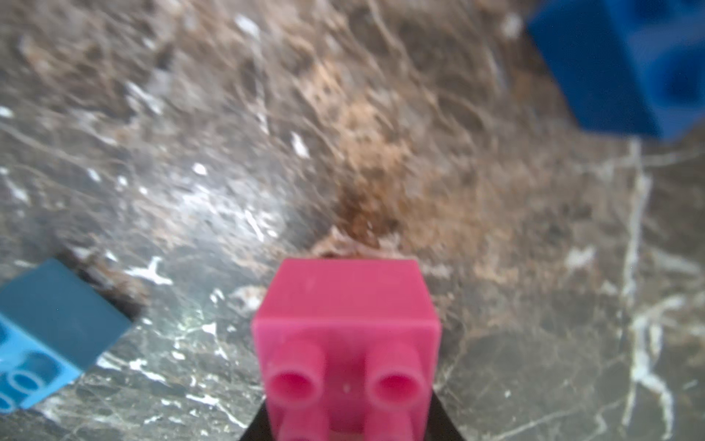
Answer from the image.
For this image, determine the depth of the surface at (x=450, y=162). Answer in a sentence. The depth is 6.9 cm.
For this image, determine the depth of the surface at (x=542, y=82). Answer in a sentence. The depth is 6.1 cm.
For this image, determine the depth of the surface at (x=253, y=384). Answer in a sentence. The depth is 10.5 cm.
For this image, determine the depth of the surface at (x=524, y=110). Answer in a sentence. The depth is 6.4 cm.
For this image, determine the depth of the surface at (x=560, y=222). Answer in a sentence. The depth is 7.5 cm.
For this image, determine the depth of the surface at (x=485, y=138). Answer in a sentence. The depth is 6.6 cm.
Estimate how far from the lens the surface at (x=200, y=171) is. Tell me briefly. Somewhere near 7.0 cm.
